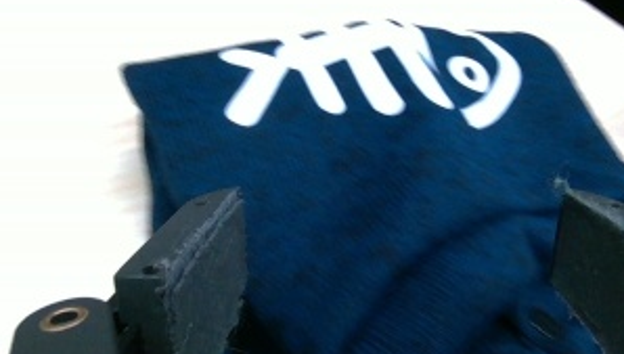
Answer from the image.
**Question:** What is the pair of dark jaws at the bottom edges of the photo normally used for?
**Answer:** Gripping and picking up objects

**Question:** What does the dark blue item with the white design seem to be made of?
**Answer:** It seems to be made of soft woven or knitted fabric.

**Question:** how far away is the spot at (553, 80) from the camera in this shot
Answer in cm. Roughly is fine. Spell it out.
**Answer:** twenty-two centimetres

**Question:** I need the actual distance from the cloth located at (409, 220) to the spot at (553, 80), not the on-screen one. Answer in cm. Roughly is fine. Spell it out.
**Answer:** fourteen centimetres

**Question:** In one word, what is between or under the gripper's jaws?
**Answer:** Cloth

